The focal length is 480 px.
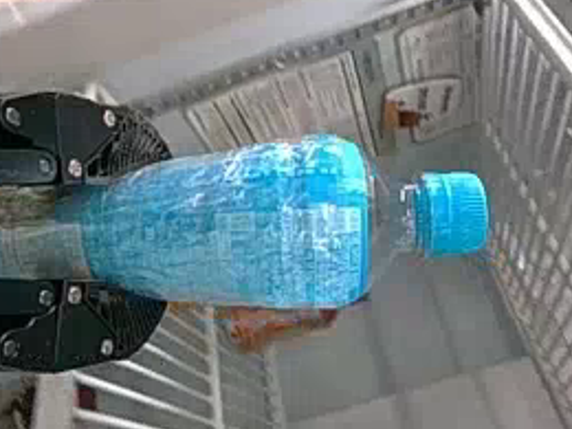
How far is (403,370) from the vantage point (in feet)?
1.674

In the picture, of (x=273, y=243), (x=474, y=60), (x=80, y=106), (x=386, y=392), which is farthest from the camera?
(x=386, y=392)

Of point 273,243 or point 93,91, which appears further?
point 93,91

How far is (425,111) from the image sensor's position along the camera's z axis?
42.5cm

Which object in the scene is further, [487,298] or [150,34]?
[487,298]

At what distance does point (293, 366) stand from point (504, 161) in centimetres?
32.2

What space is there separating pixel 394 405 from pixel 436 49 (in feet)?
1.152

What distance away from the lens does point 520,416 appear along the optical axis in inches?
17.54

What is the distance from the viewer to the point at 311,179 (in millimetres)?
122

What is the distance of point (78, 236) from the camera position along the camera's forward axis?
152 mm

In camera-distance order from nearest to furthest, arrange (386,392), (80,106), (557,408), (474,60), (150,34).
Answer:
(80,106)
(150,34)
(474,60)
(557,408)
(386,392)

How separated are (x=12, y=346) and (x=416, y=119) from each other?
381 millimetres

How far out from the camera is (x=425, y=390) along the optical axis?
1.595 feet

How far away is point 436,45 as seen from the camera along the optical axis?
0.374m

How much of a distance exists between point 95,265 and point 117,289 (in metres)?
0.010

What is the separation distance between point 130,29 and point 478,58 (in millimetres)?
264

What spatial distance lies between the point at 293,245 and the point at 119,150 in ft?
0.238

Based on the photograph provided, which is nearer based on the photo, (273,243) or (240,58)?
(273,243)

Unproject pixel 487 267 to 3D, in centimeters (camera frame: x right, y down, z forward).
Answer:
(23.2, 6.1, 53.3)

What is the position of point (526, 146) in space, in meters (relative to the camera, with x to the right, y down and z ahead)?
(0.175, -0.050, 0.337)

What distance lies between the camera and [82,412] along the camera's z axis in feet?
0.748

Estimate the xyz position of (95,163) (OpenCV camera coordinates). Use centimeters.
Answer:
(-5.8, -1.6, 15.2)

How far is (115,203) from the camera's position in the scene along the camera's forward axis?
14.6 cm
